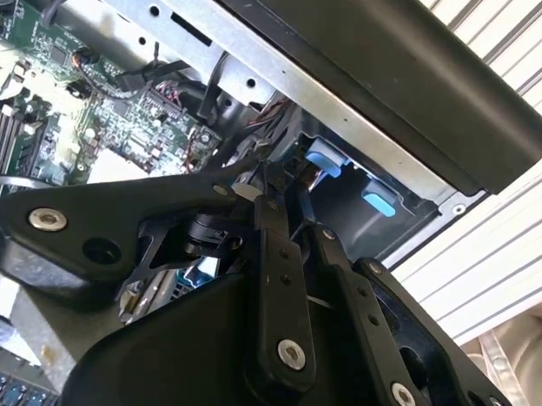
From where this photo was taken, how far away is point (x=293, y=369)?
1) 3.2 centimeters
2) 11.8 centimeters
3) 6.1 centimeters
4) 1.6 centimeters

3

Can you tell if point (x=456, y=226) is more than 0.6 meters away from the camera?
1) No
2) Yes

1

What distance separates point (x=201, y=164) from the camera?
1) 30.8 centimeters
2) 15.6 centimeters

1

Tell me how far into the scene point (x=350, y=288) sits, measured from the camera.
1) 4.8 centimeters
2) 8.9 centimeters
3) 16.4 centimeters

2

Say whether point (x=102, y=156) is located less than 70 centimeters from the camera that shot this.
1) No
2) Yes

2

